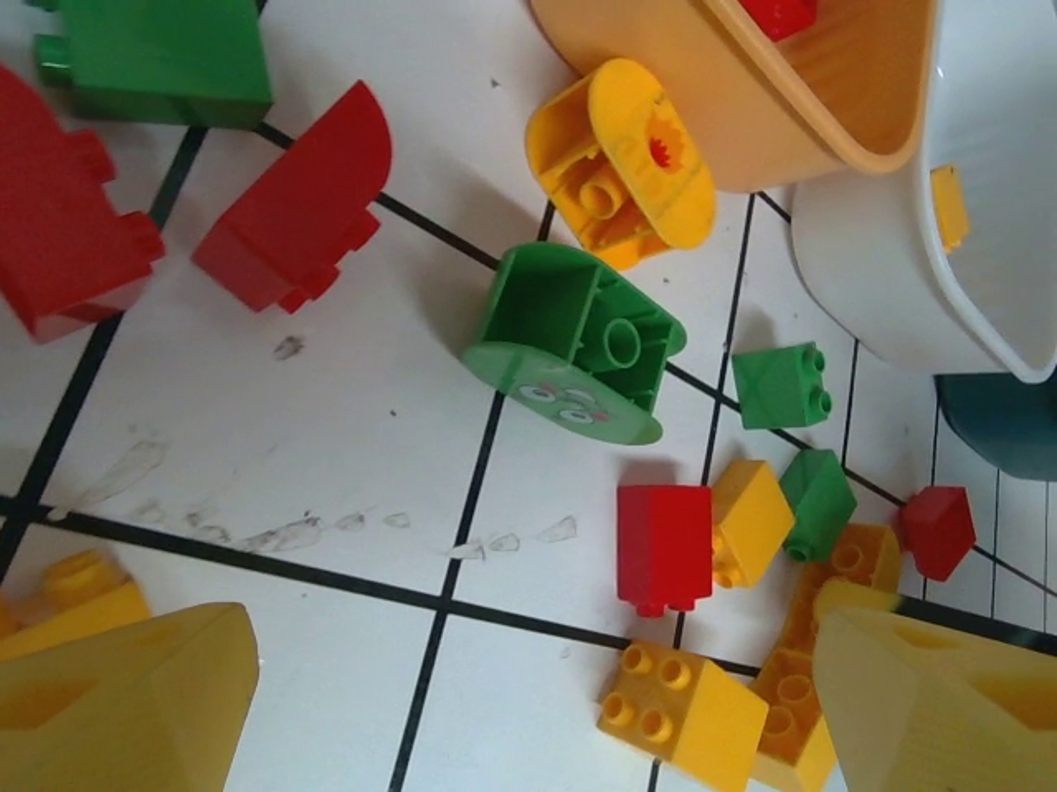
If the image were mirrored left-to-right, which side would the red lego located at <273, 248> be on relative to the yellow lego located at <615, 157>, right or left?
Right
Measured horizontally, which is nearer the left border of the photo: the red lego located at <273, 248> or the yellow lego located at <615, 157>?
The red lego
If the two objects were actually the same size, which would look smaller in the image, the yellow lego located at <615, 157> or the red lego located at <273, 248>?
The yellow lego
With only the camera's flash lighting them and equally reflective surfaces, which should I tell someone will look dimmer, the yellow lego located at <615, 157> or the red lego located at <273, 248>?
The yellow lego
